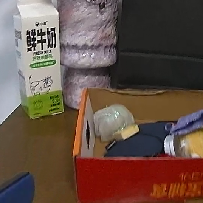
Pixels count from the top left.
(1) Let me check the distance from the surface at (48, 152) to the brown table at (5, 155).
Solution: approximately 7 cm
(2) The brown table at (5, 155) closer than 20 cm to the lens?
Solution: no
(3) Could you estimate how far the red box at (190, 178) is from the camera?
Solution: approximately 30 cm
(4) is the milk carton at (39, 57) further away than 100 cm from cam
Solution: no
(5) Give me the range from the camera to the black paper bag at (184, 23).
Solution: approximately 49 cm
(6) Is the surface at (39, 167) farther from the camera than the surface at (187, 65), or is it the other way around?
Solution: the surface at (187, 65)
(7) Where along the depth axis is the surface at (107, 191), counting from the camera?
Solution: approximately 31 cm
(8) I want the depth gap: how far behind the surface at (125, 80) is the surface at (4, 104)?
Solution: approximately 19 cm
